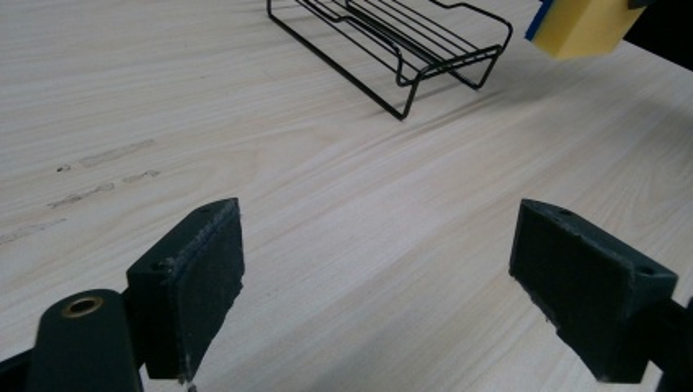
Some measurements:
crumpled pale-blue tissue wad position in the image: not in the image
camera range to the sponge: 24.0 centimetres
